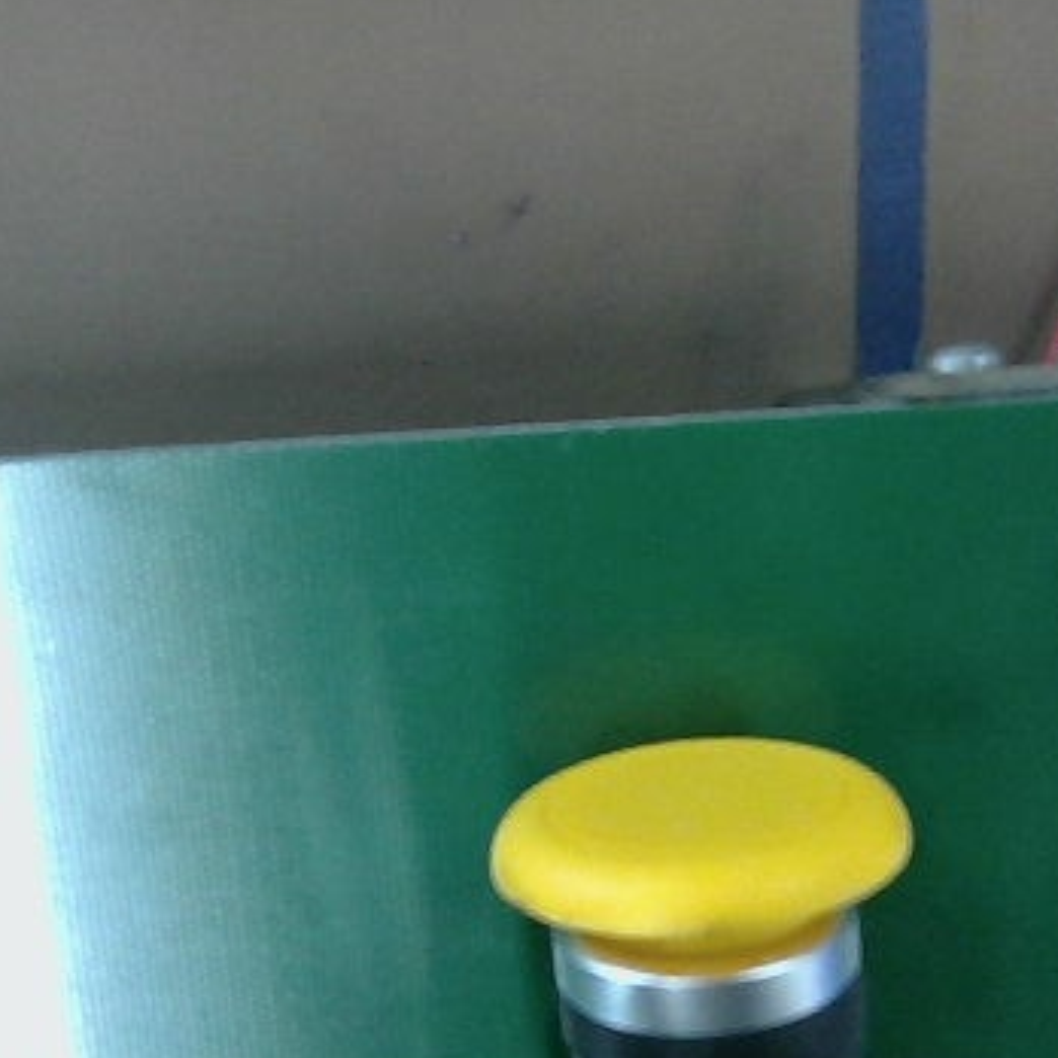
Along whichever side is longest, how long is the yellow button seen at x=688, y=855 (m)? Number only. 0.042
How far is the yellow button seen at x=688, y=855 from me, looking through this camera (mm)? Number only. 139
